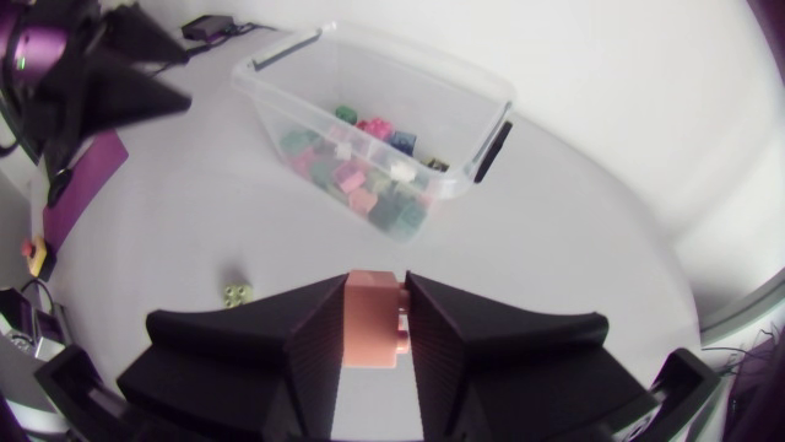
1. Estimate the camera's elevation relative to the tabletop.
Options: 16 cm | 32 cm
32 cm
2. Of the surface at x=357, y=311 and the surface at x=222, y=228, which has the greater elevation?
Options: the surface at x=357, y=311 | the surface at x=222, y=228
the surface at x=357, y=311
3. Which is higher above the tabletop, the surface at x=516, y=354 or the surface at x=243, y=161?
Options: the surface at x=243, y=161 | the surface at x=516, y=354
the surface at x=516, y=354
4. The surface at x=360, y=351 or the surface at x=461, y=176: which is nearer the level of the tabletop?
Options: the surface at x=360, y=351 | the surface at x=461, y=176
the surface at x=461, y=176
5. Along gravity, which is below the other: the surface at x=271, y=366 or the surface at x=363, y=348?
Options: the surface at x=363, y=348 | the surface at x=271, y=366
the surface at x=363, y=348
